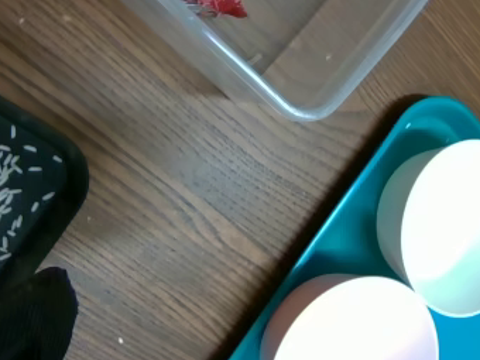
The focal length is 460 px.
Input: Relative to the hand, does the black tray at (61,178) fall on the left or right?
Output: Left
Input: What's the distance between the gripper's fingertips and the teal tray at (438,122) in mm?
Output: 280 mm
Input: fingertips to the small white cup at (456,206) under 200 mm? (yes/no)
Output: No
Input: How much should the claw move across and up or down to aim at the white bowl at (350,335) in mm?
Output: 38 mm to the right, 182 mm down
Input: how far in front of the tool tip is the black tray at (61,178), along the approach
Report lengths in mm.
Output: 134 mm
